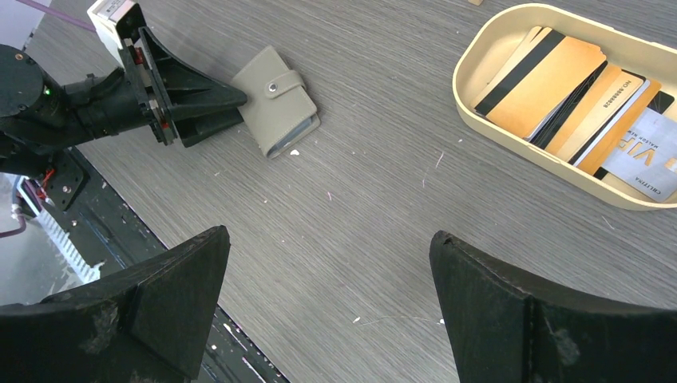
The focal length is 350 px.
Input: In this image, how far are the gripper's fingertips from the beige tray seen at (645, 57)?
Output: Roughly 10.7 in.
Input: How far does the hand have to reach forward to get level with the pale printed credit card seen at (640, 163)?
Output: Roughly 3.9 in.
Input: Project the fingertip-to-card holder seen at (278, 112) vector onto the approach axis: how long is it?
Output: Roughly 8.8 in.
Input: Is the gripper currently to the right of the card holder seen at (278, 112), so that it must move left?
Output: Yes.
